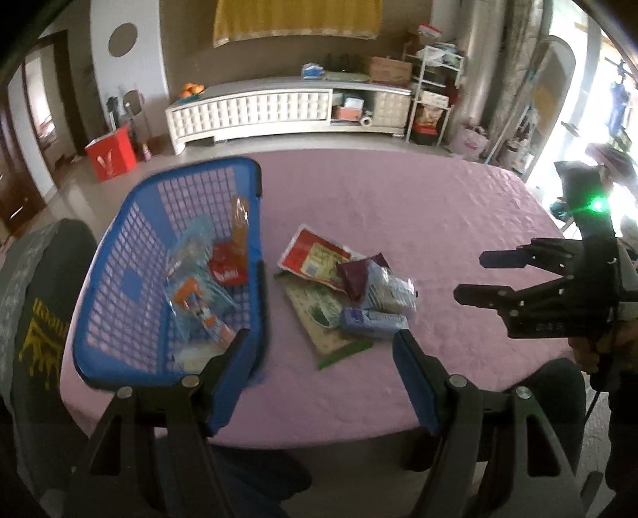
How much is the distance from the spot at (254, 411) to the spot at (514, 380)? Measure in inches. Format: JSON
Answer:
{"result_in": 13.2}
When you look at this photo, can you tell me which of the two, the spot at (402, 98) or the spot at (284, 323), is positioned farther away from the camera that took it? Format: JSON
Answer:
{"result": "spot at (402, 98)"}
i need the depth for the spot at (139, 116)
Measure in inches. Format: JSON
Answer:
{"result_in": 47.1}
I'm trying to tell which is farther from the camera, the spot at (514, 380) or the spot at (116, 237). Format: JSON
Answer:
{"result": "spot at (514, 380)"}
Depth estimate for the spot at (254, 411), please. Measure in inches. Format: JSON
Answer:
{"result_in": 8.4}
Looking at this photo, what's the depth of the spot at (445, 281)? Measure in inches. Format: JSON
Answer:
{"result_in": 13.1}
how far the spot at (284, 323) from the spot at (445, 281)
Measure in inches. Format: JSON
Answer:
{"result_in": 9.3}
